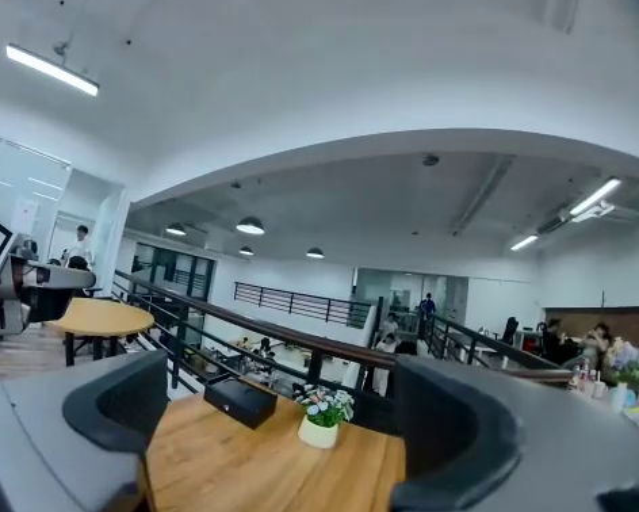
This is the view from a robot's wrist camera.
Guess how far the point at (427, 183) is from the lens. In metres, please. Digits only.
3.79

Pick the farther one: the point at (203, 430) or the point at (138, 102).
point at (138, 102)

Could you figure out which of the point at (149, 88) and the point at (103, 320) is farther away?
point at (149, 88)

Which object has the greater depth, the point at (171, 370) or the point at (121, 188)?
point at (121, 188)

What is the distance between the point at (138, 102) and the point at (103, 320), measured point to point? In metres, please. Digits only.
3.45

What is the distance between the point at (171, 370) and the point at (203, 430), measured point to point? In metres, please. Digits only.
1.60

